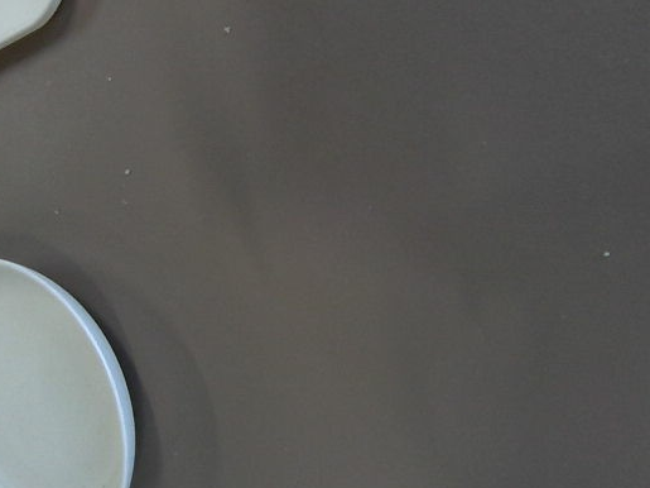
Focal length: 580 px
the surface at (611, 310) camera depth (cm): 24.3
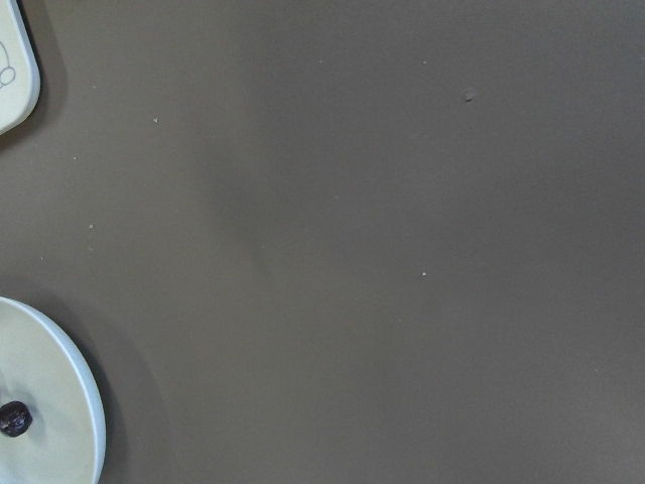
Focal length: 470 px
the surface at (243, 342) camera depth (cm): 31.5
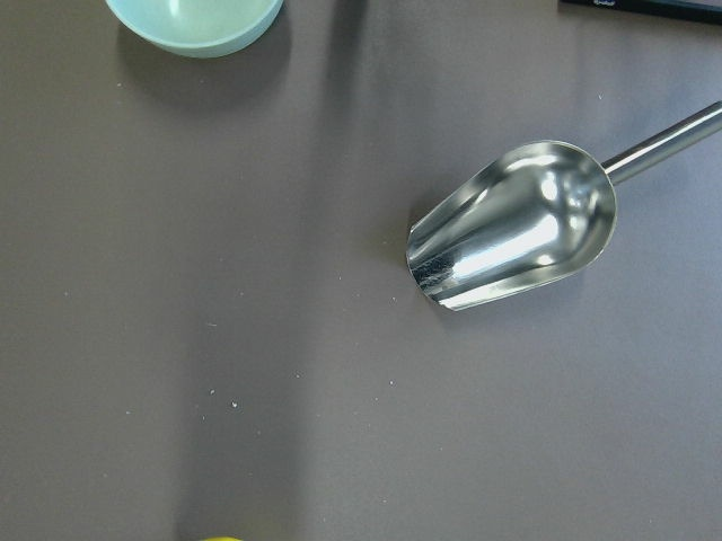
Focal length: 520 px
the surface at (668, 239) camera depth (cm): 40.1
